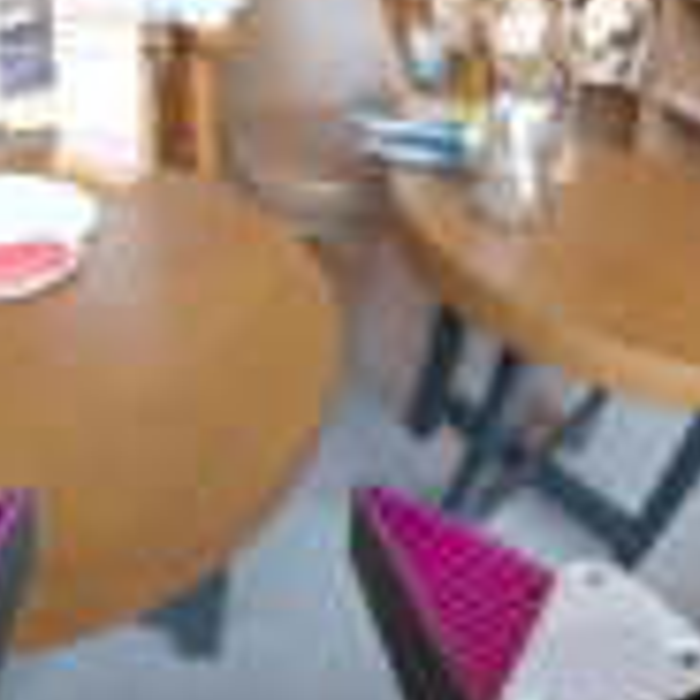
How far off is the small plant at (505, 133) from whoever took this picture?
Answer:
Around 65.0 centimeters.
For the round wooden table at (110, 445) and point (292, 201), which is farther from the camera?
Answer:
The farther one is point (292, 201).
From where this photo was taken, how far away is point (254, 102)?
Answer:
Its depth is about 125.3 centimeters.
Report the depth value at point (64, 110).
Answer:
It's 63.4 centimeters away.
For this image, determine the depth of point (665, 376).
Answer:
It's roughly 52.8 centimeters from the lens.
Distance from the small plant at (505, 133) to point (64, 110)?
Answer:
About 47.1 centimeters, straight-line.
